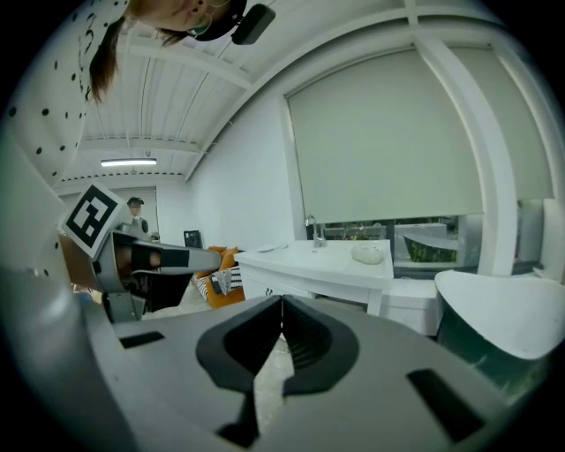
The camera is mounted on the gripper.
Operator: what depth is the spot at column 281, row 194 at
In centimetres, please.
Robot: around 127.6 cm
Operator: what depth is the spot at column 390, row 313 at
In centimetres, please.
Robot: around 73.2 cm
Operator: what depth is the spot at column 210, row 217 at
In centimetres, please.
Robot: around 251.7 cm
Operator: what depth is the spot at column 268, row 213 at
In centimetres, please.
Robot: around 141.3 cm
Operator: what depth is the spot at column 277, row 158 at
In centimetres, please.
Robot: around 124.8 cm
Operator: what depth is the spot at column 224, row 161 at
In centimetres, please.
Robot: around 194.2 cm
